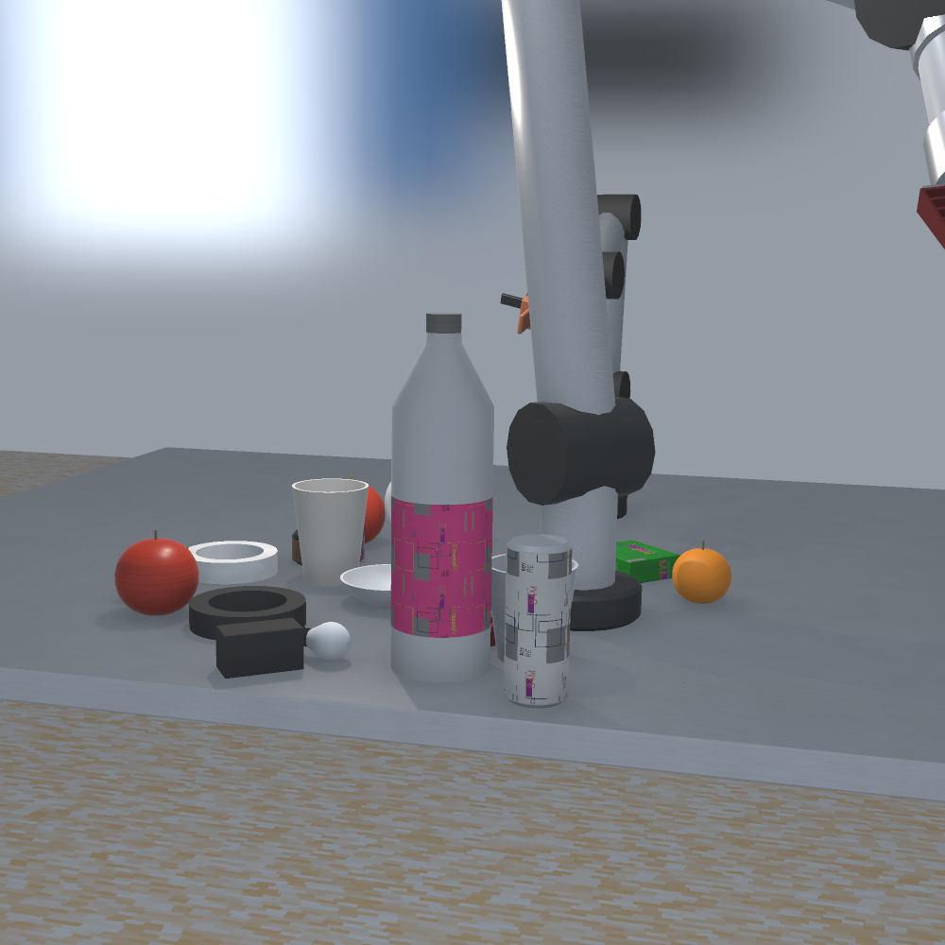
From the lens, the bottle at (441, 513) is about 1069 millimetres away.
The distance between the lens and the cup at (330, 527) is 1377 millimetres.
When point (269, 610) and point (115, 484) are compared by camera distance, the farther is point (115, 484).
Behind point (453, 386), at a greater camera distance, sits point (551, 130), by 174 millimetres.
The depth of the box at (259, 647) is 1104 millimetres.
